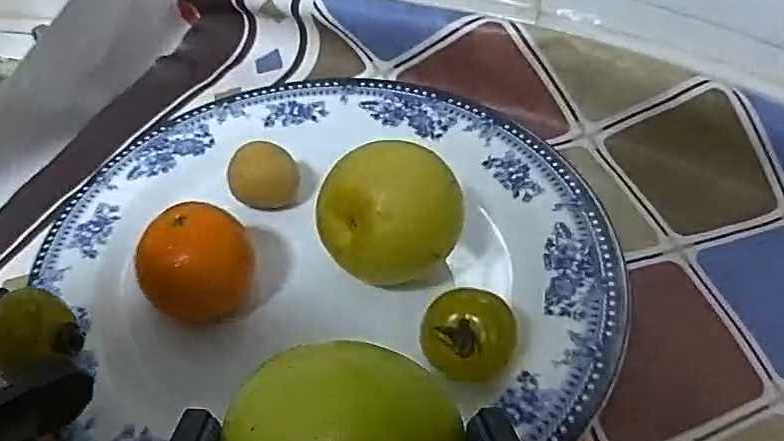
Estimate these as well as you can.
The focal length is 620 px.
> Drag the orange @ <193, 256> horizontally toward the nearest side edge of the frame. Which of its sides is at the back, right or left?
Right
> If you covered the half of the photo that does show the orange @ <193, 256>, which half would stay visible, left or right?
Right
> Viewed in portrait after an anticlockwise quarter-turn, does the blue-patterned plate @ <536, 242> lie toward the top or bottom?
Top
